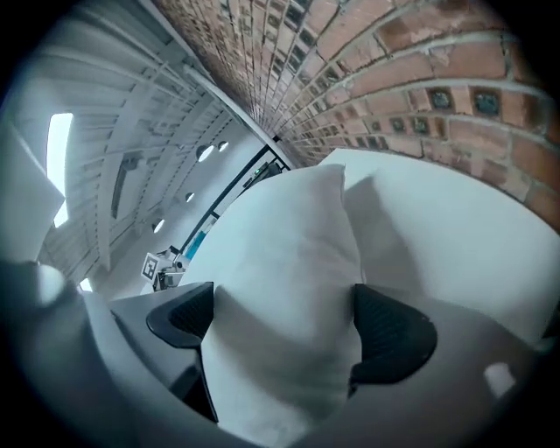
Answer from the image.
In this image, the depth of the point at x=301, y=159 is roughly 162.5 centimetres.
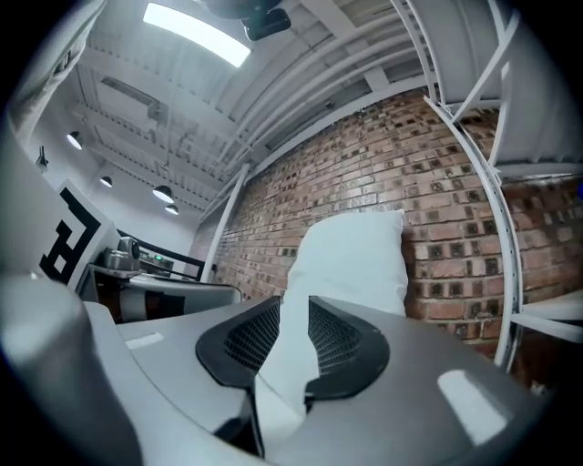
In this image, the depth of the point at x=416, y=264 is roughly 35.3 centimetres.
